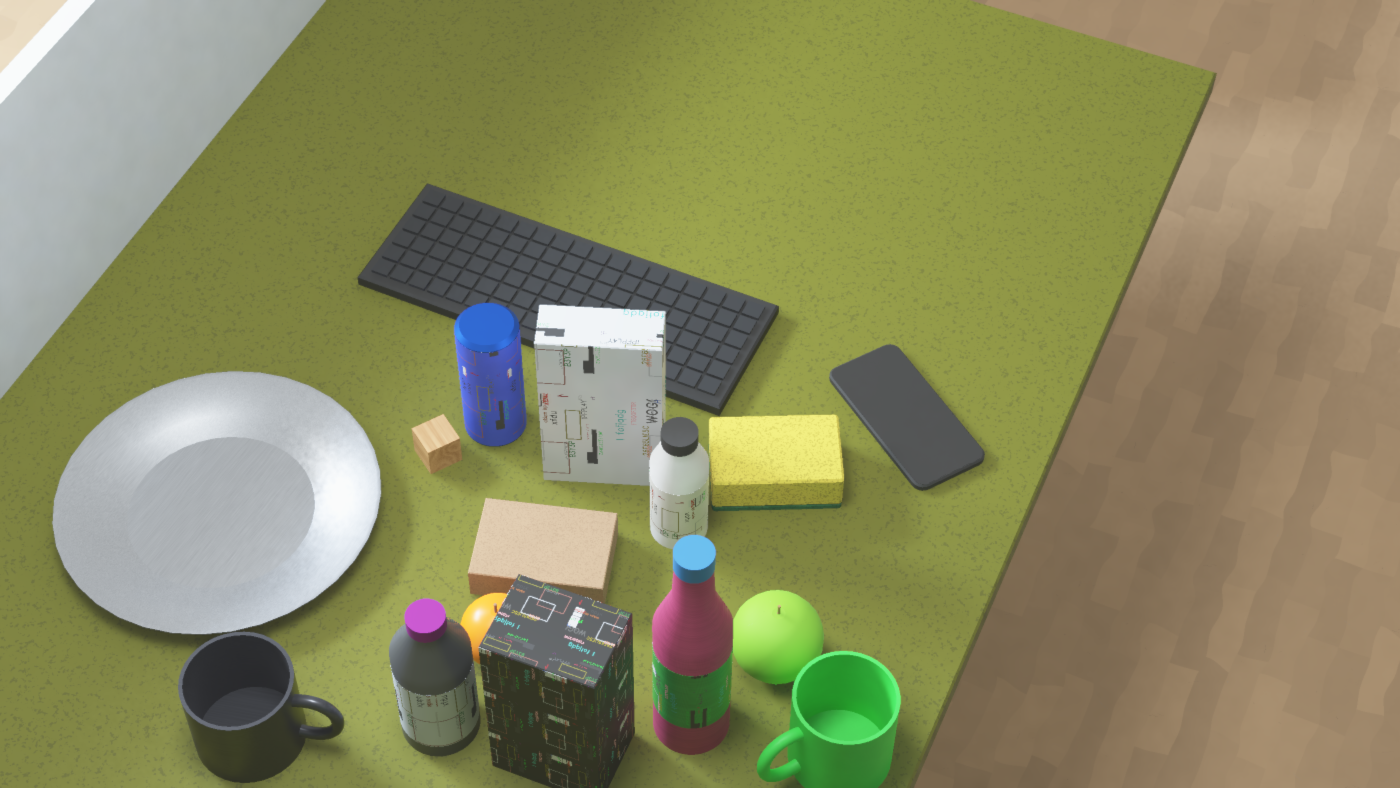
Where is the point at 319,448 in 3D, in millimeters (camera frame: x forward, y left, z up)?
(1914, 323, -46)

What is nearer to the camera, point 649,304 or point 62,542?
point 62,542

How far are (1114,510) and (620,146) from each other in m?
0.85

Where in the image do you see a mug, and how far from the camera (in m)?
(842, 713), 1.765 m

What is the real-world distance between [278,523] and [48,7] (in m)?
1.58

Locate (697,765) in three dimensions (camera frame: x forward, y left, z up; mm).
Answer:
(1739, 2, -286)

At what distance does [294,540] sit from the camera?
186.1 cm

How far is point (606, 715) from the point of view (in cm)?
164.4

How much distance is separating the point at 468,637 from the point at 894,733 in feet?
1.07

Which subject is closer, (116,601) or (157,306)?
(116,601)

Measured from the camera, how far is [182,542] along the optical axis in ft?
6.10

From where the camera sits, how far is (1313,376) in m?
2.79

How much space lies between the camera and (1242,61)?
315.1 cm

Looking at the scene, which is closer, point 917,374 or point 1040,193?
point 917,374

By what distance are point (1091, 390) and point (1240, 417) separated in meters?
0.18

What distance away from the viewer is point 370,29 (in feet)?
7.40

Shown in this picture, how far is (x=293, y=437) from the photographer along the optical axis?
6.310ft

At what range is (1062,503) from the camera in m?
2.67
